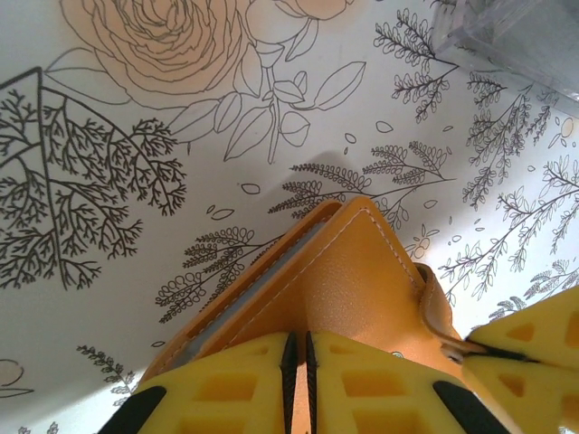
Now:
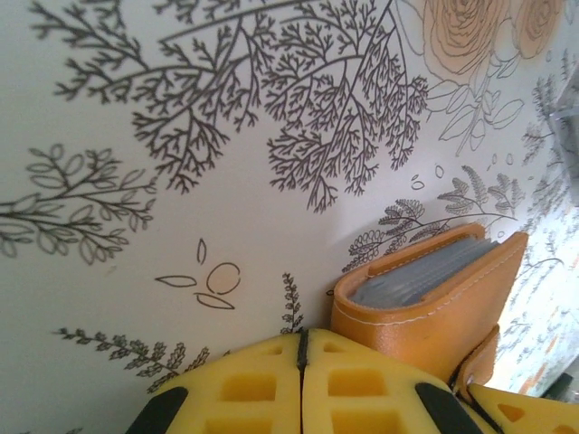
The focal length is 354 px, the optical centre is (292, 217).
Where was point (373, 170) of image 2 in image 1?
[136, 227]
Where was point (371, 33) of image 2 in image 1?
[35, 119]
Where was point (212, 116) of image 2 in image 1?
out of view
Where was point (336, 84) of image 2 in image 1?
[21, 181]
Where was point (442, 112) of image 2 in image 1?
[210, 134]
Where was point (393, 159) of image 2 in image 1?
[161, 206]
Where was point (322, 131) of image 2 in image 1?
[34, 224]
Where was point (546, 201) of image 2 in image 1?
[507, 137]
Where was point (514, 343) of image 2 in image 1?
hidden
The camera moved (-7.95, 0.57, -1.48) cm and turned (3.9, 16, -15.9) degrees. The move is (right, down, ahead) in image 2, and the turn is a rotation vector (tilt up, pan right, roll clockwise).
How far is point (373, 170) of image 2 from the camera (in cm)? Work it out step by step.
Match in image 1: (136, 227)
Lens distortion: small
With the camera's turn undone = (136, 227) rotated by (-3.9, -16, 15.9) degrees = (-1, 188)
Shift in x = -1 - 373 = -374 px
Pixels from centre = -1 - 292 = -293 px
Depth = (focal length * move right - pixels from centre * move ahead) / shift = (354 * (-7.95) - (-293) * (-1.48)) / (-374) = (-2814.3 - 433.64) / (-374) = -3247.94 / (-374) = 8.7 cm
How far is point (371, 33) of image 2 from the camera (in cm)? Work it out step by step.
Match in image 1: (35, 119)
Lens distortion: small
With the camera's turn undone = (35, 119) rotated by (-3.9, -16, 15.9) degrees = (-98, 21)
Shift in x = -98 - 371 = -469 px
Pixels from centre = -98 - 292 = -390 px
Depth = (focal length * move right - pixels from centre * move ahead) / shift = (354 * (-7.95) - (-390) * (-1.48)) / (-469) = (-2814.3 - 577.2) / (-469) = -3391.5 / (-469) = 7.2 cm
